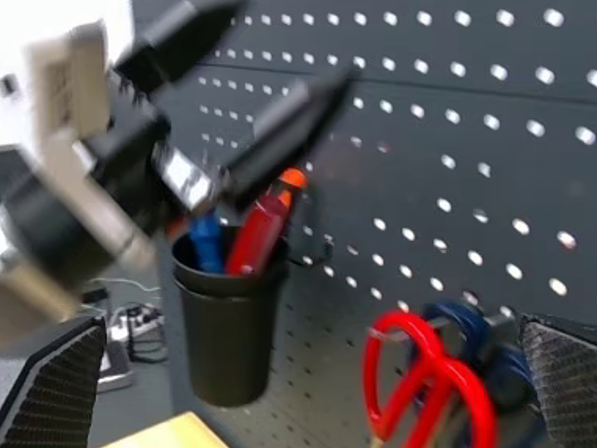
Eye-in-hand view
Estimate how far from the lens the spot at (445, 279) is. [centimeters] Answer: 33.2 centimeters
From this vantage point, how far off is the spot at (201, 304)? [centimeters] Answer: 38.3 centimeters
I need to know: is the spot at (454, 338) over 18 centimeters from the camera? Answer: yes
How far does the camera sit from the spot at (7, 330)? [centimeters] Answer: 20.3 centimeters
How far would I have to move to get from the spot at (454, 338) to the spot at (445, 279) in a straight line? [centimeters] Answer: 4.2 centimeters
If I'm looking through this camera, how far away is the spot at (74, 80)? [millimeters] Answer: 179 millimeters
